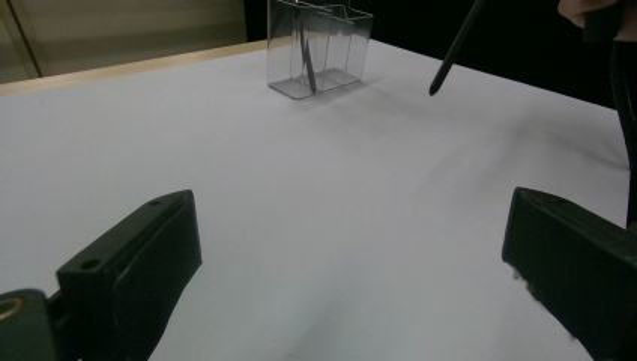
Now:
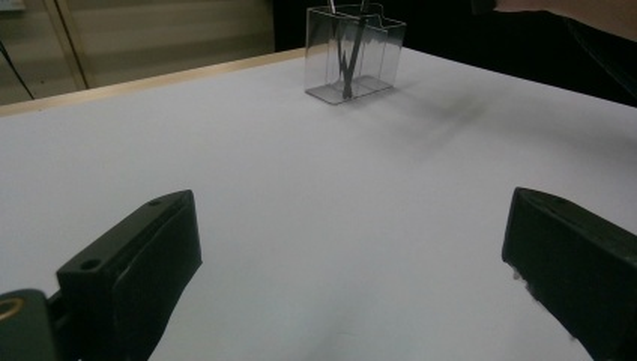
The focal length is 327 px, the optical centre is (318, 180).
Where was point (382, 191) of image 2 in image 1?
[345, 195]
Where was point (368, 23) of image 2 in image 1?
[333, 13]
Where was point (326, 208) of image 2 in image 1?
[284, 215]
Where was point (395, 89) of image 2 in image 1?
[363, 83]
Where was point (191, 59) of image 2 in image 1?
[157, 49]
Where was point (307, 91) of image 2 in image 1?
[270, 84]
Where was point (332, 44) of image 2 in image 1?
[295, 35]
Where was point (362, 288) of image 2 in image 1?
[318, 306]
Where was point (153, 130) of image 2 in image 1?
[95, 128]
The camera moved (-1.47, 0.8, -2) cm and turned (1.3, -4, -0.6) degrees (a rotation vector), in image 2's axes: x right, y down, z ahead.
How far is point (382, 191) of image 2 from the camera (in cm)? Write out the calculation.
In image 1: (345, 195)
Lens distortion: small
Corrected for the turn = (345, 195) rotated by (-1.3, 4, 0.6) degrees = (368, 203)
Shift in x = 368 - 382 = -14 px
Pixels from centre = 368 - 318 = 50 px
Depth = (focal length * move right - pixels from centre * move ahead) / shift = (327 * (-1.47) - 50 * (-2)) / (-14) = (-480.69 - (-100)) / (-14) = -380.69 / (-14) = 27.2 cm
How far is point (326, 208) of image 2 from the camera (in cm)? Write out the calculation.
In image 1: (284, 215)
Lens distortion: small
Corrected for the turn = (284, 215) rotated by (-1.3, 4, 0.6) degrees = (306, 222)
Shift in x = 306 - 326 = -20 px
Pixels from centre = 306 - 318 = -12 px
Depth = (focal length * move right - pixels from centre * move ahead) / shift = (327 * (-1.47) - (-12) * (-2)) / (-20) = (-480.69 - 24) / (-20) = -504.69 / (-20) = 25.2 cm
